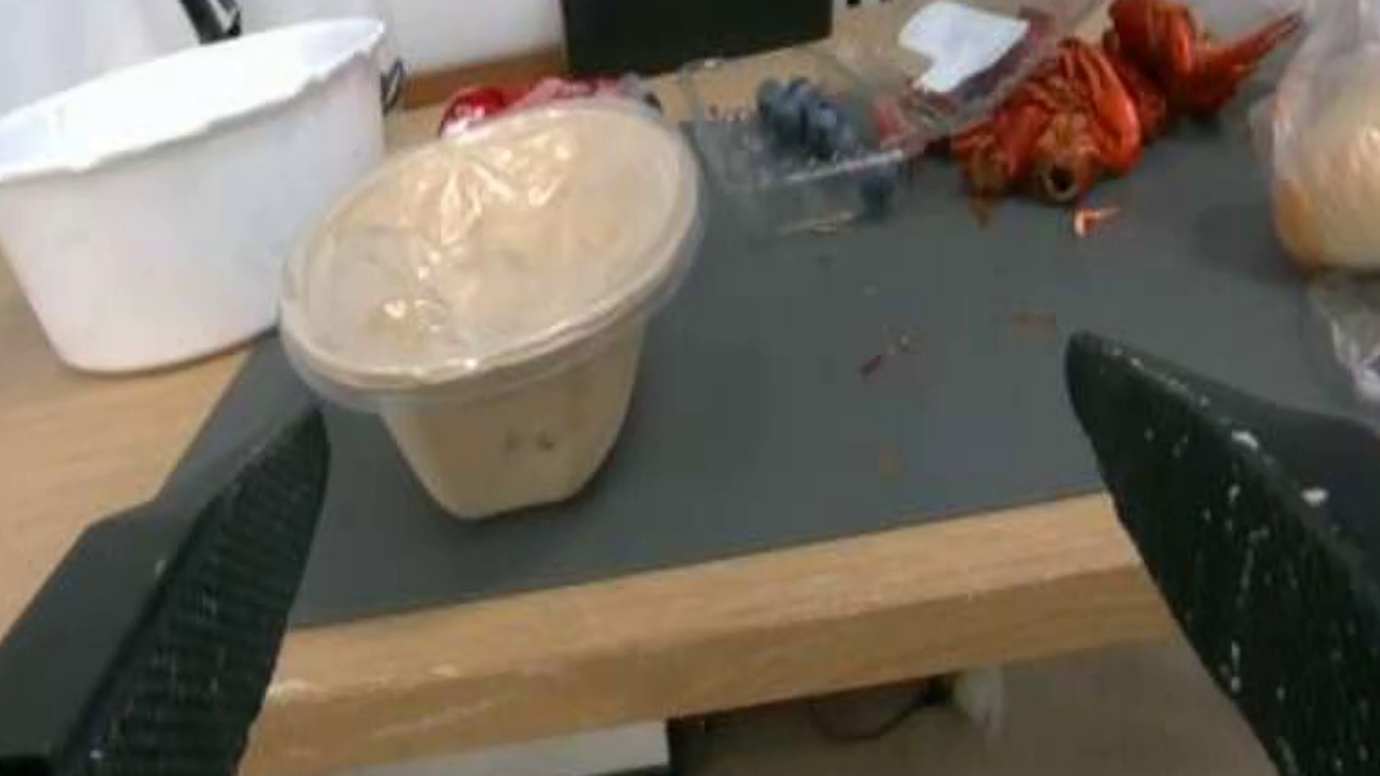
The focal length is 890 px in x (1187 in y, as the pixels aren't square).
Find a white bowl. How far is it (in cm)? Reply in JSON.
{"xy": [150, 194], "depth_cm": 39.5}
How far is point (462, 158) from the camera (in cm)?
39.7
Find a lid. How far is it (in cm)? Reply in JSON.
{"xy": [528, 231], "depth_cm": 38.3}
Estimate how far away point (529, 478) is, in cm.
28.2
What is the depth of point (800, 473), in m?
0.285
